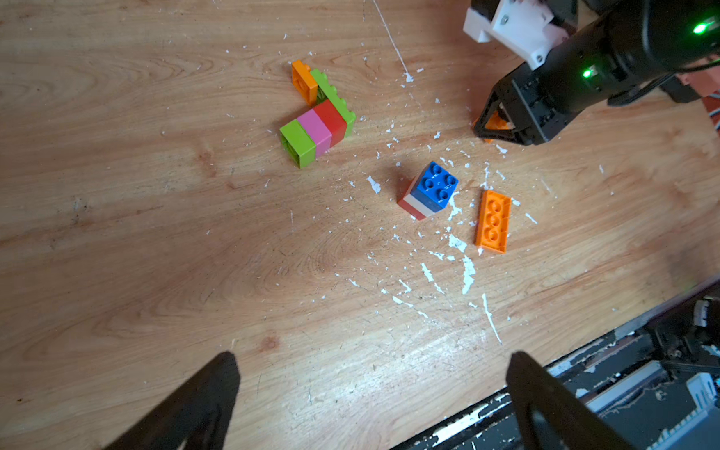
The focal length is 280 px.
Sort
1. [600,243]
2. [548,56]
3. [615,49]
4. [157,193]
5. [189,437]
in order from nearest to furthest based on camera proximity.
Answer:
[189,437], [615,49], [548,56], [157,193], [600,243]

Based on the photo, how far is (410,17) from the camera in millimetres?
347

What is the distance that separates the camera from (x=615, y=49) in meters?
0.177

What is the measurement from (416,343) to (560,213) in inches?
9.57

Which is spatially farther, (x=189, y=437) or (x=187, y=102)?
(x=187, y=102)

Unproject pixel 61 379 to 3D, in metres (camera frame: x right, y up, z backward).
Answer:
(-0.225, -0.108, -0.224)

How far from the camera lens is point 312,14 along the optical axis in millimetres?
319

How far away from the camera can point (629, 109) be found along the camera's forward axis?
401 mm

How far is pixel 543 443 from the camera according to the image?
3.08 inches

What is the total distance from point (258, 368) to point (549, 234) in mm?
350

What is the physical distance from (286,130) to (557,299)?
34.9cm

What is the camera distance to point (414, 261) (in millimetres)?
294

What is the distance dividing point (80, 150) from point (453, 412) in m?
0.411

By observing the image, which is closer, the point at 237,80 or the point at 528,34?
the point at 528,34

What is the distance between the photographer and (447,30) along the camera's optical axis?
0.356 meters

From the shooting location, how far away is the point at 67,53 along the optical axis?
261mm

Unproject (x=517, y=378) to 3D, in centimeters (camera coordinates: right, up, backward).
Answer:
(5.0, -4.5, -8.8)
